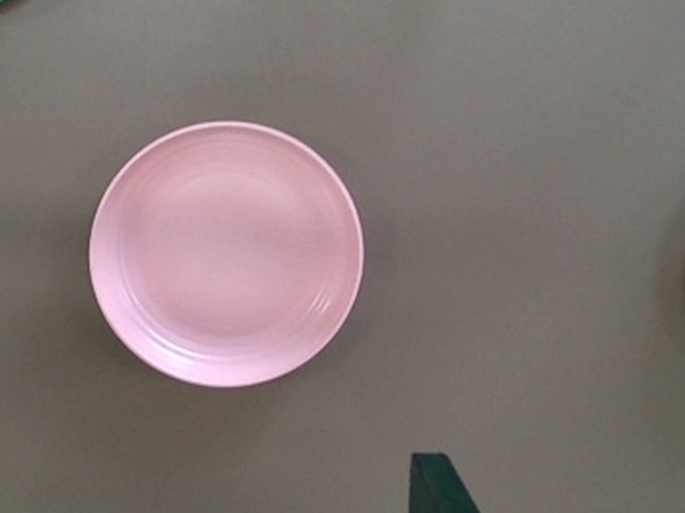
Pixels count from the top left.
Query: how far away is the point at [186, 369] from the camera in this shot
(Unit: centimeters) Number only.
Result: 54.9
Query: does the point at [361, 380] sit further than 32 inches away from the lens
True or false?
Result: false
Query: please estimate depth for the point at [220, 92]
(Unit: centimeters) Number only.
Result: 52.5
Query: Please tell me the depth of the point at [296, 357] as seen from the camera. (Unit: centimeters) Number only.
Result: 55.6
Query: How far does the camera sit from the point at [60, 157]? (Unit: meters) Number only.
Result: 0.516
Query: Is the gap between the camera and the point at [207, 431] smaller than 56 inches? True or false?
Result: true
